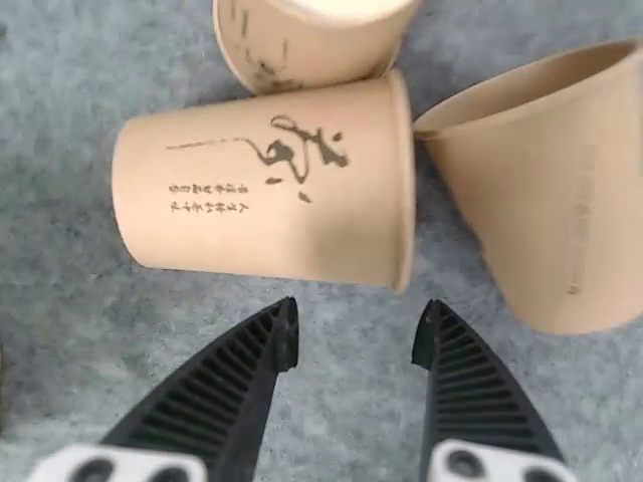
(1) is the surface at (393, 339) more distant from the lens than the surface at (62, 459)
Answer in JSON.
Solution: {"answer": true}
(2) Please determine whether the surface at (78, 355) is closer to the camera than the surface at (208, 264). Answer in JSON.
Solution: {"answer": false}
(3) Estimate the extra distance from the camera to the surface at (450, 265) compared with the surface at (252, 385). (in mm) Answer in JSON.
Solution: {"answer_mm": 107}
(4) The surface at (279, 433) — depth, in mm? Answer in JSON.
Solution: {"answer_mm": 213}
